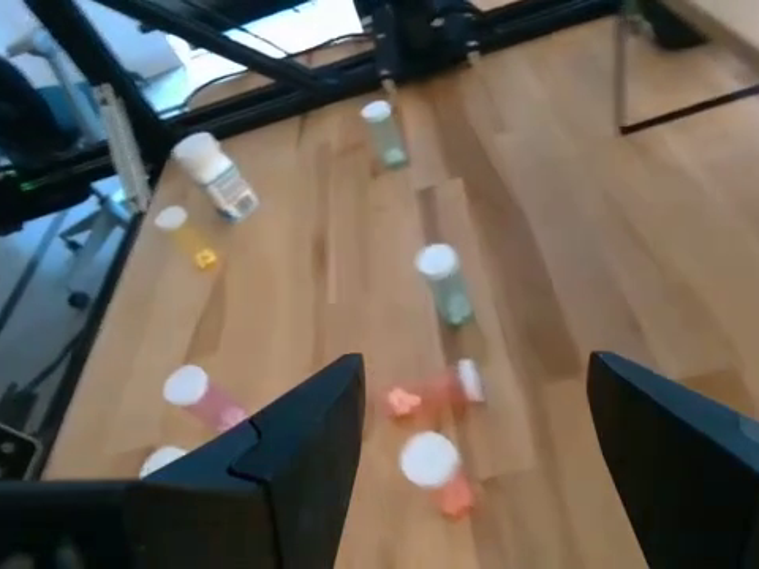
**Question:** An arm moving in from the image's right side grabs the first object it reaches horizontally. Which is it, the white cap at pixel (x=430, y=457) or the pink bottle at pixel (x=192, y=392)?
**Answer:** the white cap

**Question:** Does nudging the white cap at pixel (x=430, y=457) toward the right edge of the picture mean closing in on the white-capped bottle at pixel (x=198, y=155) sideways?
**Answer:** no

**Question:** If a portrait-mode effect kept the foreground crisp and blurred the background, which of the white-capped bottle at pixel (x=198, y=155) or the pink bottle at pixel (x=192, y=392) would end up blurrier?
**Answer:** the white-capped bottle

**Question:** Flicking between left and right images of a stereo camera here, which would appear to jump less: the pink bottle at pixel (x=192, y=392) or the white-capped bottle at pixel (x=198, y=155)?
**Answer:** the white-capped bottle

